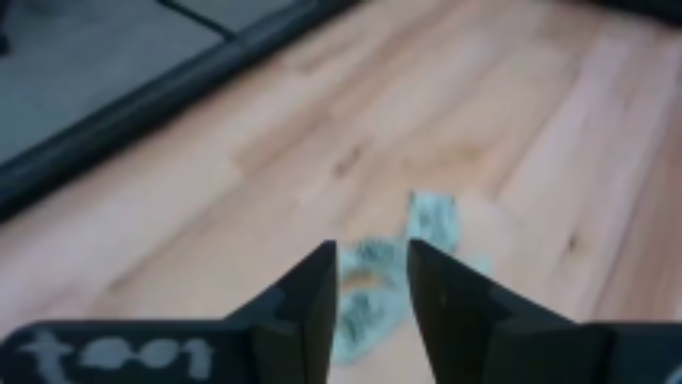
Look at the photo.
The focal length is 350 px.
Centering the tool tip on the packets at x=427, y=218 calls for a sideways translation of 2 inches right.
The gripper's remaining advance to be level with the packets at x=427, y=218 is 4 inches.
